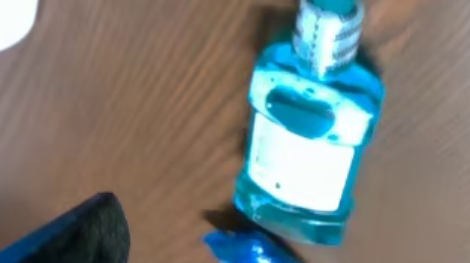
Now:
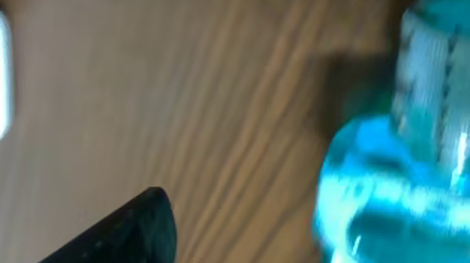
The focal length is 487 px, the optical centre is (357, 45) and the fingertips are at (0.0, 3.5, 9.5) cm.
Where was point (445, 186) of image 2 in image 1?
[313, 80]
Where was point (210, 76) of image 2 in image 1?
[190, 10]
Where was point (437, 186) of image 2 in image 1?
[310, 80]
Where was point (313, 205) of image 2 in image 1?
[248, 87]
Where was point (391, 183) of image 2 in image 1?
[288, 78]
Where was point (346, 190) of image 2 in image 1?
[266, 80]
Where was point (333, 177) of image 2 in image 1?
[261, 73]
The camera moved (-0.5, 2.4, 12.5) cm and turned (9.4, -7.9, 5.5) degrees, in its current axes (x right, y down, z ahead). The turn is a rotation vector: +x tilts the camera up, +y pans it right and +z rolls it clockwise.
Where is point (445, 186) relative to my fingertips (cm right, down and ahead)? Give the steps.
Same point in image 1: (313, 80)
Lens distortion: small
Without the rotation = (313, 80) rotated by (-9.4, 7.9, -5.5) degrees = (388, 163)
Parallax in x = 388 − 445 = -57 px
Pixels from centre = 388 − 357 = 31 px
Depth = (focal length × move right − pixels from centre × move ahead) / parallax = (487 × (-0.5) − 31 × 12.5) / (-57) = (-243.5 − 387.5) / (-57) = -631 / (-57) = 11.1 cm
Right of the camera = (x − centre x) × depth / focal length = (445 − 357) × 11.1 / 487 = 2.0 cm
Down from the camera = (y − centre y) × depth / focal length = (186 − 45) × 11.1 / 487 = 3.2 cm
From the fingertips = (right, down, depth) − fingertips = (2.0, 3.2, 11.1) − (0.0, 3.5, 9.5) = (2.0, -0.3, 1.6) cm
If I closed now, would that point be between the fingertips? no
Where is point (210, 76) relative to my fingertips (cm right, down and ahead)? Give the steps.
Same point in image 1: (190, 10)
Lens distortion: small
Without the rotation = (190, 10) rotated by (-9.4, 7.9, -5.5) degrees = (263, 102)
Parallax in x = 263 − 210 = 53 px
Pixels from centre = 263 − 357 = -94 px
Depth = (focal length × move right − pixels from centre × move ahead) / parallax = (487 × (-0.5) − (-94) × 12.5) / 53 = (-243.5 − (-1175)) / 53 = 931.5 / 53 = 17.6 cm
Right of the camera = (x − centre x) × depth / focal length = (210 − 357) × 17.6 / 487 = -5.3 cm
Down from the camera = (y − centre y) × depth / focal length = (76 − 45) × 17.6 / 487 = 1.1 cm
From the fingertips = (right, down, depth) − fingertips = (-5.3, 1.1, 17.6) − (0.0, 3.5, 9.5) = (-5.3, -2.4, 8.1) cm
If I closed now, would that point be between the fingertips? no
